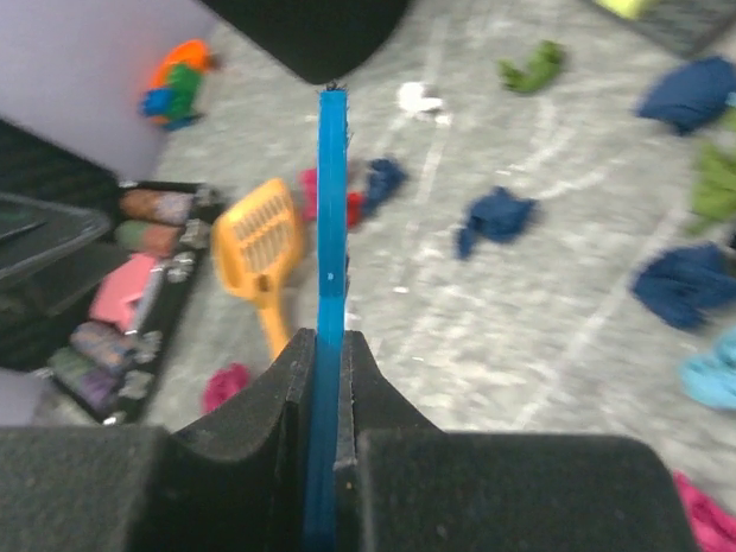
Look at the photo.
What's the range from the camera to pixel (81, 178) (mm)?
about 693 mm
What's the range from the camera to pixel (56, 170) (mm)?
about 672 mm
What's the range from the camera to pixel (90, 403) (mm)?
about 578 mm
